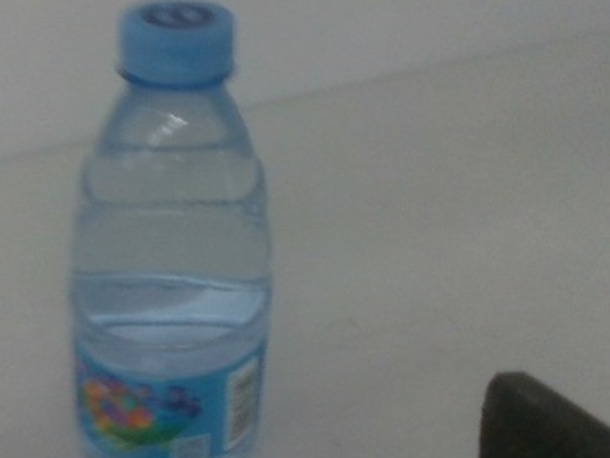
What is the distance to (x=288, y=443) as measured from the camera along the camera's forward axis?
0.321 metres

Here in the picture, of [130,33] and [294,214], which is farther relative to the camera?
[294,214]

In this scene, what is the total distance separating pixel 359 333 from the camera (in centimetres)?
37.7

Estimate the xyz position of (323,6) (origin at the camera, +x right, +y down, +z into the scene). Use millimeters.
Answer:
(11, -143, 561)

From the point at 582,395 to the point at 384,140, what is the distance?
217 millimetres

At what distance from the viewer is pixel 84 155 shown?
1.603 ft

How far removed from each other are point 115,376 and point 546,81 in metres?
0.447

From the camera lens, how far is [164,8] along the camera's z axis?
0.222 m

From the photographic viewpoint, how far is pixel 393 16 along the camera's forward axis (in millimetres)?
599

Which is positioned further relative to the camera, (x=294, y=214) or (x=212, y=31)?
(x=294, y=214)

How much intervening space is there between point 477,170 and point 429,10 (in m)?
0.161

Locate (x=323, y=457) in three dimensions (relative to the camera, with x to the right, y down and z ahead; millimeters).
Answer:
(6, 83, 318)

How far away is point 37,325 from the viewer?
363 millimetres

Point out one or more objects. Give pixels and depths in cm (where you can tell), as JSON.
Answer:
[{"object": "small clear water bottle", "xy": [172, 254]}, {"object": "white desk", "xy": [528, 207], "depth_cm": 47.6}, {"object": "blue cap", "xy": [180, 39], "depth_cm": 20.8}]

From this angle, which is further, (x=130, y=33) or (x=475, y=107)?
(x=475, y=107)

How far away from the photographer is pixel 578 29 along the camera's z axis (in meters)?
0.708

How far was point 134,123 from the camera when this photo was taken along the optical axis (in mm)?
221

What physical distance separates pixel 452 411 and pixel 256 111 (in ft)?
0.878
